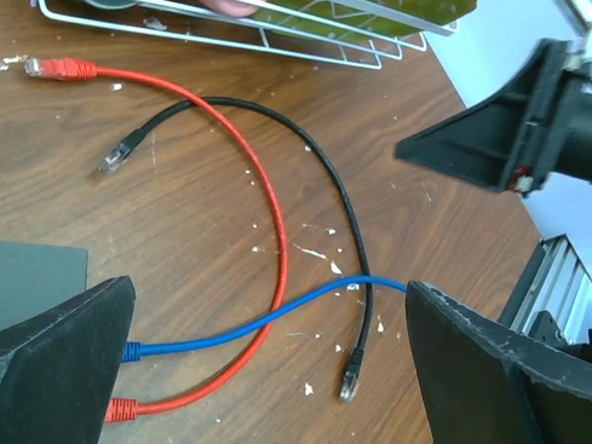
Prompt: Which sits closer to the camera, pixel column 188, row 42 or pixel column 450, row 372, in this frame? Tell me briefly.
Response: Closer: pixel column 450, row 372

Prompt: Can you tell how far pixel column 395, row 0 is from the camera, in centimeters? Roughly is fine. Answer in a sentence.
Response: I'd estimate 38 centimeters.

Prompt: Which one's further back, pixel column 44, row 200 or pixel column 266, row 184? Answer in a sentence.
Response: Pixel column 266, row 184 is the more distant one.

